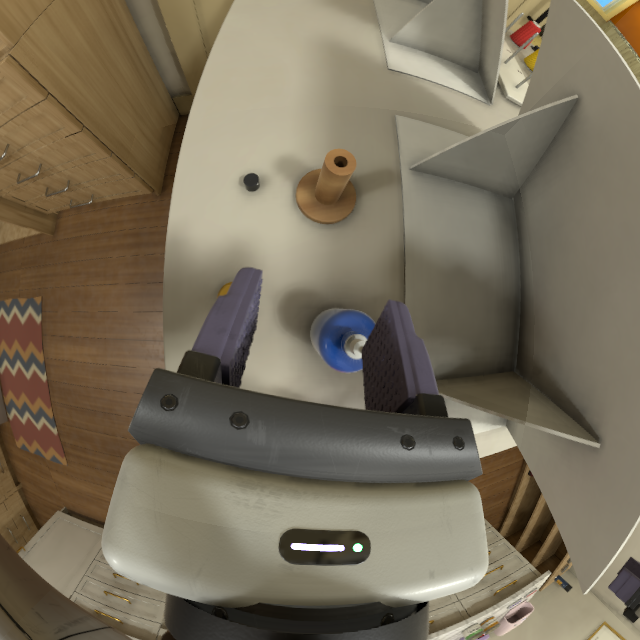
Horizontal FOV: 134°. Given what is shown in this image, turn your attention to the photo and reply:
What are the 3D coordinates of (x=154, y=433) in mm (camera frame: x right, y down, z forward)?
(-37, 25, 50)

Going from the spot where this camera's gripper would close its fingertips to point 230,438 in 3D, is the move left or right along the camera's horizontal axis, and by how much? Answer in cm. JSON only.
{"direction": "left", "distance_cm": 1.9}

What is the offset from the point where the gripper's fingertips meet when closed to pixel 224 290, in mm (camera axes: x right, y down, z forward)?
(-89, -25, 114)

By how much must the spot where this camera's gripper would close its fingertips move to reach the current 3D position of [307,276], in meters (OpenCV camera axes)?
(-0.012, -0.041, 0.141)

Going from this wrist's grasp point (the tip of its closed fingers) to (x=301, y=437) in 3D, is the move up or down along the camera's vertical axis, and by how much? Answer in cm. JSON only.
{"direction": "down", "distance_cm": 3.0}

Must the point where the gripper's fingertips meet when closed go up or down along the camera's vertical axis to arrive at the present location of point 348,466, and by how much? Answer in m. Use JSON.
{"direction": "down", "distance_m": 0.037}

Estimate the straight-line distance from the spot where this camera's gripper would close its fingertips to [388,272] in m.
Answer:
0.18

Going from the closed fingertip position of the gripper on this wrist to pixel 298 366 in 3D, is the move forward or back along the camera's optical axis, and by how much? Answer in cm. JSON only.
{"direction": "forward", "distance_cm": 14.5}

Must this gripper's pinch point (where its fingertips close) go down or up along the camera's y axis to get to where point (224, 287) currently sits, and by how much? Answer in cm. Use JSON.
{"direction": "up", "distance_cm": 2.8}

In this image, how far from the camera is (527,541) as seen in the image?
3.765 feet

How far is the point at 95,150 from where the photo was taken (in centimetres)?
51.0

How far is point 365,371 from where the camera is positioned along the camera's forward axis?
0.13 m

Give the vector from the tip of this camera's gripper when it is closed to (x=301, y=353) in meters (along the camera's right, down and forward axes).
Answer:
(-0.018, 0.037, 0.145)

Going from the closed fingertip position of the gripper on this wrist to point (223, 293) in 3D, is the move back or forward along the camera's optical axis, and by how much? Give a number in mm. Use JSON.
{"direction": "forward", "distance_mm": 114}

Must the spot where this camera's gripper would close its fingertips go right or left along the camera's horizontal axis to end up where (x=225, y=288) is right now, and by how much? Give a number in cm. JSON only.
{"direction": "left", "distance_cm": 8.8}

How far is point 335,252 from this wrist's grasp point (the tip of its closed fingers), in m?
0.16

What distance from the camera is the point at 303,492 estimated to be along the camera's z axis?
0.164 feet
